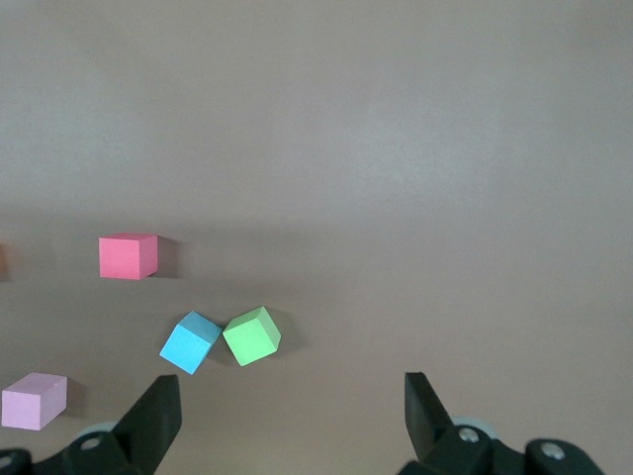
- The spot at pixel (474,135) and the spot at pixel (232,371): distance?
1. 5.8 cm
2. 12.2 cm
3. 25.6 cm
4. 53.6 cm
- 4.
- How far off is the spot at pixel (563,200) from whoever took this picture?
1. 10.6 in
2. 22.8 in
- 2.
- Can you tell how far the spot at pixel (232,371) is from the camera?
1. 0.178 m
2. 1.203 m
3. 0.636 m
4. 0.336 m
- 3.
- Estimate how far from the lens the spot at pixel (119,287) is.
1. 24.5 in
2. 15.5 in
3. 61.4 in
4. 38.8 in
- 1.
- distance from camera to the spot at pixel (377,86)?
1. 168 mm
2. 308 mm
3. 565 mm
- 3.
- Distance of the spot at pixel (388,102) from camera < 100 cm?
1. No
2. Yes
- 2.
